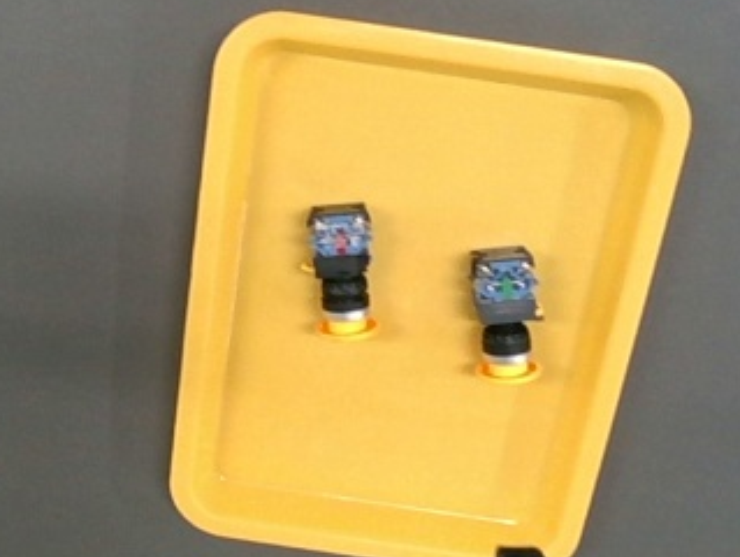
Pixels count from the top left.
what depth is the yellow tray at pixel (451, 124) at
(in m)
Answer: 0.531
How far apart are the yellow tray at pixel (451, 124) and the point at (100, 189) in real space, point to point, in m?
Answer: 0.214
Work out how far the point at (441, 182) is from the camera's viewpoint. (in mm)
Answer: 541
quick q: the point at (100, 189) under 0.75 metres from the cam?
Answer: yes
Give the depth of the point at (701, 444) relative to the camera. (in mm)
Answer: 603
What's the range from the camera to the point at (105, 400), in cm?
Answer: 58.0
